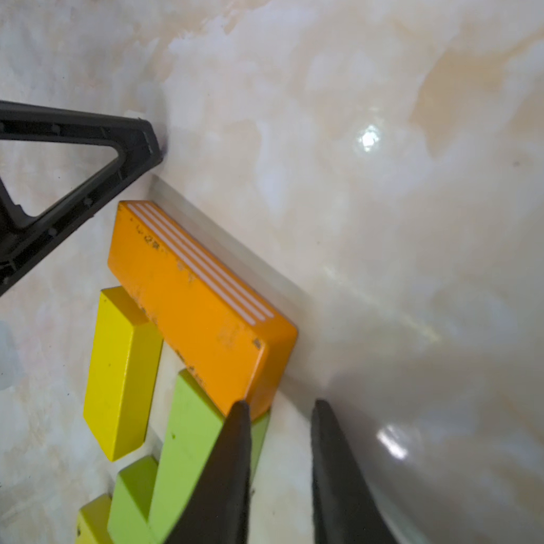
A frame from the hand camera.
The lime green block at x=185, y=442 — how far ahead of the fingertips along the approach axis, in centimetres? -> 0.8 cm
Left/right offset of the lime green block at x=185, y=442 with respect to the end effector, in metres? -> left: 0.032 m
